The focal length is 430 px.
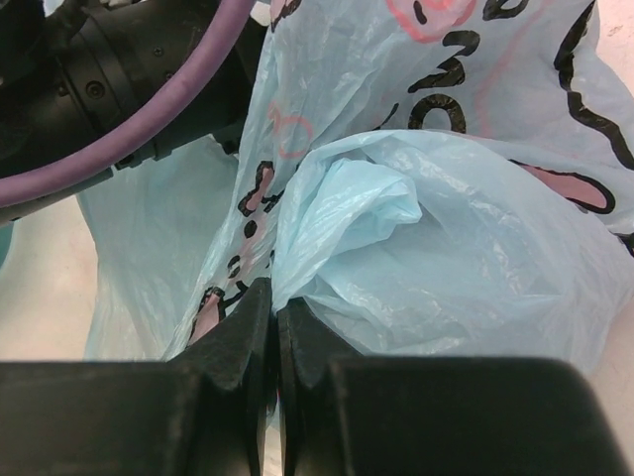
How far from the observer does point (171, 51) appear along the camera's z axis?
0.484ft

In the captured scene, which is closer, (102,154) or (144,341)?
(102,154)

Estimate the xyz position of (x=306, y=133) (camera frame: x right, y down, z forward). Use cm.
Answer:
(-0.4, -3.4, 14.2)

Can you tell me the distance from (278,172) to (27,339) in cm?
27.6

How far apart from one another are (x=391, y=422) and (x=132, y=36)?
156 mm

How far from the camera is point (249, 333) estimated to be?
0.093 metres

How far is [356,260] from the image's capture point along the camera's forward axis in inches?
4.63

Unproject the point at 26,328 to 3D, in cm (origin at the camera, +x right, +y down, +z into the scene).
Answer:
(-21.7, 6.8, 30.1)

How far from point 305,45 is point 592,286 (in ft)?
0.390

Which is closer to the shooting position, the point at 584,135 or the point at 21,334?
the point at 584,135

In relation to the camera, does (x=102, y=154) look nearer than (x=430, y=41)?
Yes

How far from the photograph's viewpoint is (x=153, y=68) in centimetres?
14.6

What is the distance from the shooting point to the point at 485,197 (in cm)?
11.8

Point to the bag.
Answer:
(459, 269)

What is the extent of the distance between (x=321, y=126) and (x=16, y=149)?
99mm

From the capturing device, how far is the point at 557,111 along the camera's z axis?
6.79 inches

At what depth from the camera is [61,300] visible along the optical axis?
0.979 ft

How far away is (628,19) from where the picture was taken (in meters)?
0.236
